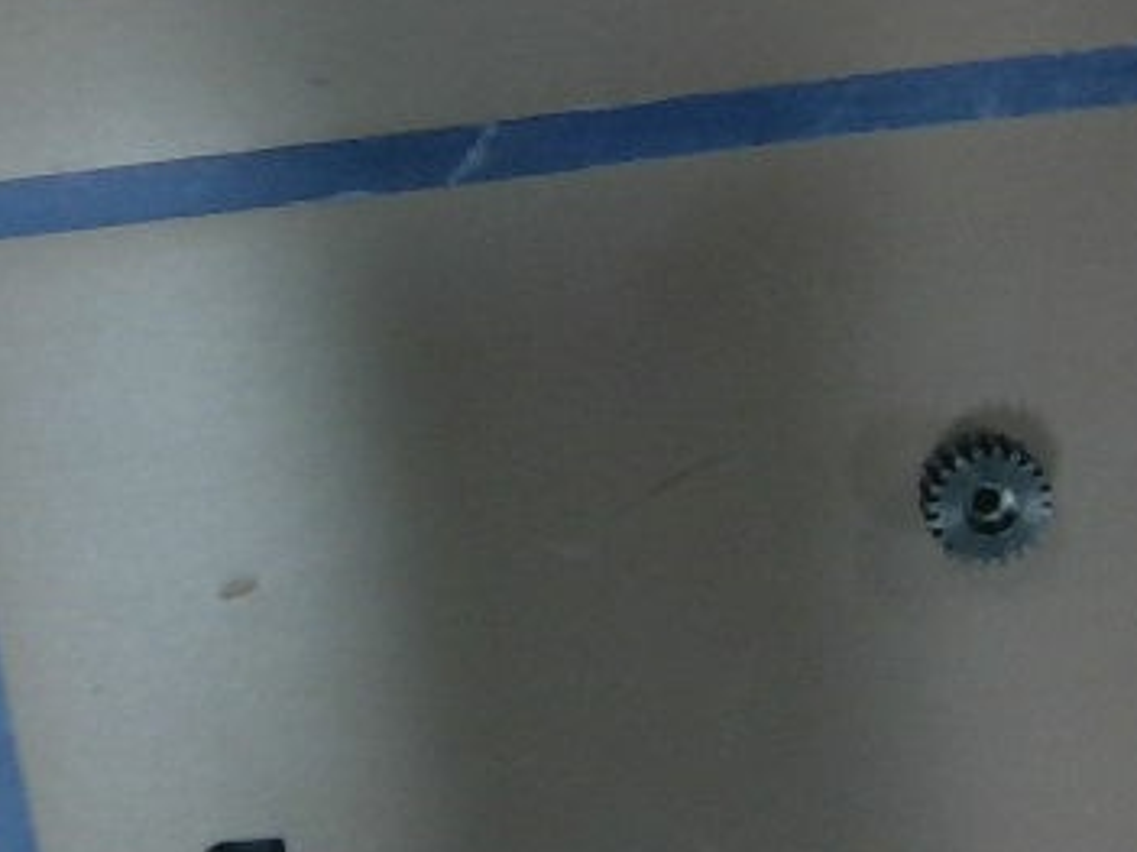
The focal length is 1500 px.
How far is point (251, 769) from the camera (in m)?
0.28
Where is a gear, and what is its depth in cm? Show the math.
Pixel: (986, 497)
Edge pixels: (936, 449), (1033, 545)
Size in the image = sqrt((1033 - 936)^2 + (545 - 449)^2) = 136 px
Actual size: about 2.4 cm
Distance = focal length * actual size / size in the image = 1500 * 2.4 / 136 = 26.5 cm
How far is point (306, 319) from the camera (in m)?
0.26
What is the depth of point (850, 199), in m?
0.26
